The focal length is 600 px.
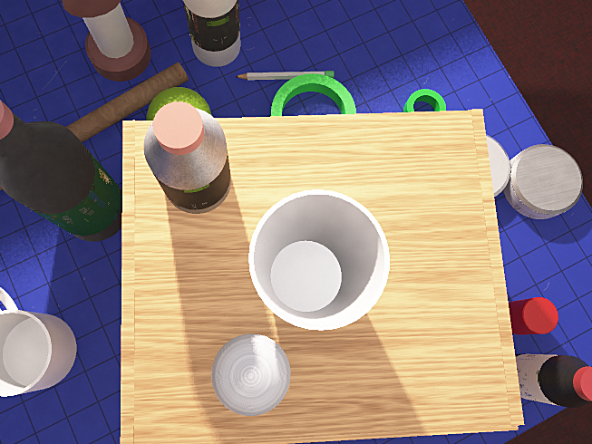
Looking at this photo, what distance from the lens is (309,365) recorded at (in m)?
0.465

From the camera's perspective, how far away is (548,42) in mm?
1768

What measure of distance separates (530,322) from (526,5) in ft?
4.690

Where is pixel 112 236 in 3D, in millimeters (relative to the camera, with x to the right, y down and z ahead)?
(-212, 17, 691)

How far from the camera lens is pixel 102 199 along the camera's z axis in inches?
23.26

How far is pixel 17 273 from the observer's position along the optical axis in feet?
2.216

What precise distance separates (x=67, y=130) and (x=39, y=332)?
262 millimetres

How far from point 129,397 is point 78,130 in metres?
0.358

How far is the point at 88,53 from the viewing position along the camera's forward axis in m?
0.699

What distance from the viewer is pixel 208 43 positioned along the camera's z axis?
684 mm

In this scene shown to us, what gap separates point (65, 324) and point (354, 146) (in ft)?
1.262

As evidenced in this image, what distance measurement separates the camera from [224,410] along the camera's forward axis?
454mm

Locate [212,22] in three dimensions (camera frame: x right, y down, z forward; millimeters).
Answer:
(-89, -214, 637)

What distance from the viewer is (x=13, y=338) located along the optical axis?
658mm

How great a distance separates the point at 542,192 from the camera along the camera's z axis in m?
0.700

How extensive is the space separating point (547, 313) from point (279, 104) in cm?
37.5

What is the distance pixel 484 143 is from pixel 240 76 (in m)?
0.337

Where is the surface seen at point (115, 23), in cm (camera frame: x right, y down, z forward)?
(-19.3, -21.3, 63.4)
